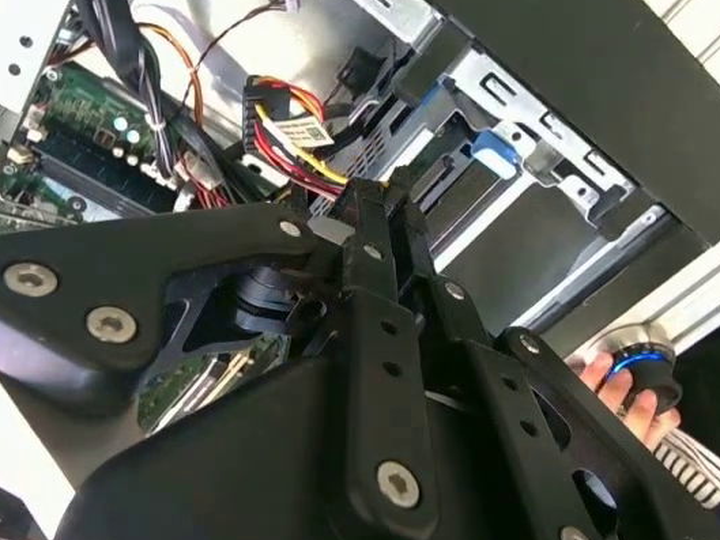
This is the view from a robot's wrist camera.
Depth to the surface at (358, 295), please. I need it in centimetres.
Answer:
9.6 cm
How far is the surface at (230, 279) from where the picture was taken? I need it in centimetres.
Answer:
10.5 cm
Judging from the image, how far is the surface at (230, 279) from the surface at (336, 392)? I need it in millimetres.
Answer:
38 mm
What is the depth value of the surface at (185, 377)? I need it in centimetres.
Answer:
35.9 cm
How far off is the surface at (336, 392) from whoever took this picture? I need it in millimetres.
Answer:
78 mm
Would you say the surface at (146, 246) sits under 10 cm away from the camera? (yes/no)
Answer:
yes
